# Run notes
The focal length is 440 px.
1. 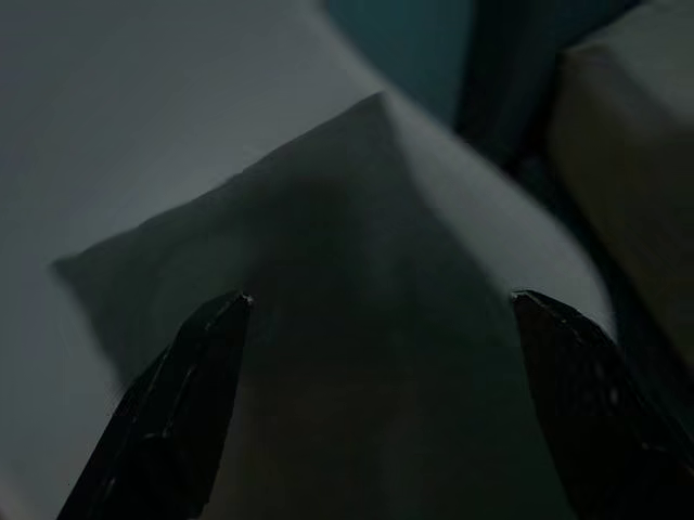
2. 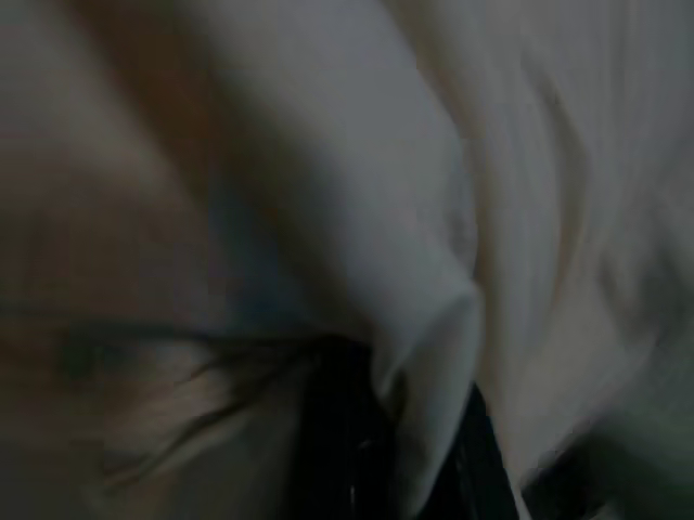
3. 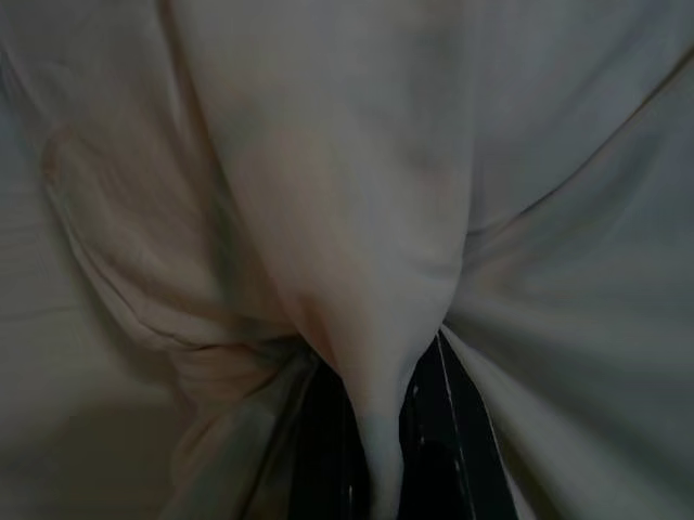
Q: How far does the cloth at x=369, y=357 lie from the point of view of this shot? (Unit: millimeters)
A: 65
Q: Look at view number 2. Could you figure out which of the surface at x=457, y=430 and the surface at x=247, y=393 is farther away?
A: surface at x=247, y=393
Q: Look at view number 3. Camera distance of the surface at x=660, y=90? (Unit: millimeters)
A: 87
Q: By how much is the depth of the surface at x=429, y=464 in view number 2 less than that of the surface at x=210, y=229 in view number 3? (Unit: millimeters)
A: 26
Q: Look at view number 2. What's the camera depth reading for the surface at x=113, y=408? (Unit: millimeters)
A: 83
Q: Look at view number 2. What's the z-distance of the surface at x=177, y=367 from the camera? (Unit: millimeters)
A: 82
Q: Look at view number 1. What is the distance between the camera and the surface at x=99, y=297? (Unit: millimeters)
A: 311
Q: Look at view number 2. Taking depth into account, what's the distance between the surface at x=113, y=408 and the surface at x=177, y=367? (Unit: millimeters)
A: 15
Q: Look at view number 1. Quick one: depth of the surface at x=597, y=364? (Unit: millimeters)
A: 77
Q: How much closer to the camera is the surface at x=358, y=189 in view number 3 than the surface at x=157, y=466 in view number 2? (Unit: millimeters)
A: 20
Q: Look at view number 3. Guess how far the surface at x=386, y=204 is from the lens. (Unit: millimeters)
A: 71
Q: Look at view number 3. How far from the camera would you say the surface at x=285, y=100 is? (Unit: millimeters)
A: 69
